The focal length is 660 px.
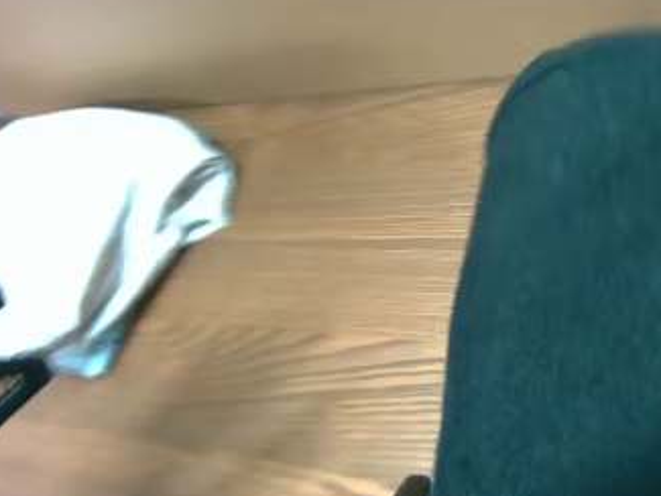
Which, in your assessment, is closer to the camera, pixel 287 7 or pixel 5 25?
pixel 287 7

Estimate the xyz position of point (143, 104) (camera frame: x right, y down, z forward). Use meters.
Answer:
(-0.211, -0.166, 0.820)

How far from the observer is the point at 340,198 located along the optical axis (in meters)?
0.659

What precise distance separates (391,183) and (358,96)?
117 millimetres

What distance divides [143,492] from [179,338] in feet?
0.492

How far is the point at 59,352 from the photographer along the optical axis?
68.1cm

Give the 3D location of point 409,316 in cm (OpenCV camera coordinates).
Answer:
(7.1, 6.0, 57.2)

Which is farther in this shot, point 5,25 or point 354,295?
point 5,25

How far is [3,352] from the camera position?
0.699 meters

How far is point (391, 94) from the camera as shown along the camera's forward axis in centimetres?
67.3

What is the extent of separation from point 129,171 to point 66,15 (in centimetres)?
14.9

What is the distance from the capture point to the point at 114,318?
2.283 feet

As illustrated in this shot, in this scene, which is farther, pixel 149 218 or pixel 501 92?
pixel 149 218

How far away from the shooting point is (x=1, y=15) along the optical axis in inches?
26.67

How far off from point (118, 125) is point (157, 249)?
0.140 metres

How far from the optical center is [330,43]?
61.4 centimetres

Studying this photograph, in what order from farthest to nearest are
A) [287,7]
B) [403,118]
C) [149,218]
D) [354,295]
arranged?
[149,218] > [403,118] > [354,295] > [287,7]

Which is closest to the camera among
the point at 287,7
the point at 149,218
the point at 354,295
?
the point at 287,7

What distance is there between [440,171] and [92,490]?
0.462 metres

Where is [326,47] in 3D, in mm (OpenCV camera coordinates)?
(0, -183, 620)

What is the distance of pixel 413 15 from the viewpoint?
0.548 m

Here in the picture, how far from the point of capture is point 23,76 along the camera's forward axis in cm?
80.7

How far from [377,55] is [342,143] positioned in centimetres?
10.1
